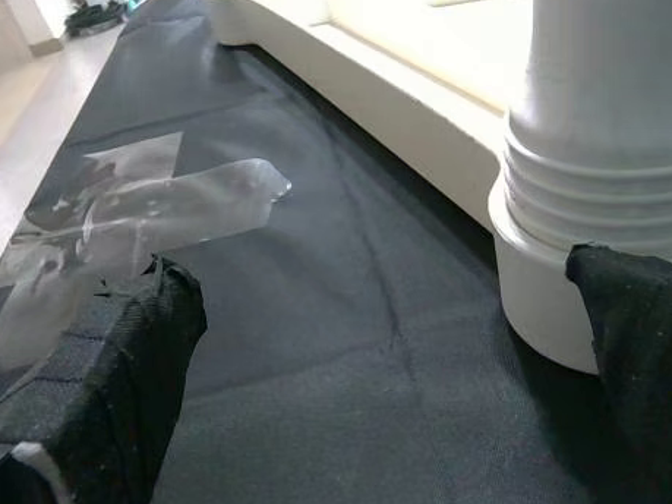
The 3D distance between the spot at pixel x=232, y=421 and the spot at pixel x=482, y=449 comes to 64 millimetres.
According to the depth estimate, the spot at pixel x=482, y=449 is 135 millimetres from the camera.
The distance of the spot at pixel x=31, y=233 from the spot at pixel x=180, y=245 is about 81 millimetres.
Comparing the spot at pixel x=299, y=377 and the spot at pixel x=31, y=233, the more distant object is the spot at pixel x=31, y=233.
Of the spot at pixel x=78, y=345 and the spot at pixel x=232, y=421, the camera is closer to the spot at pixel x=78, y=345.
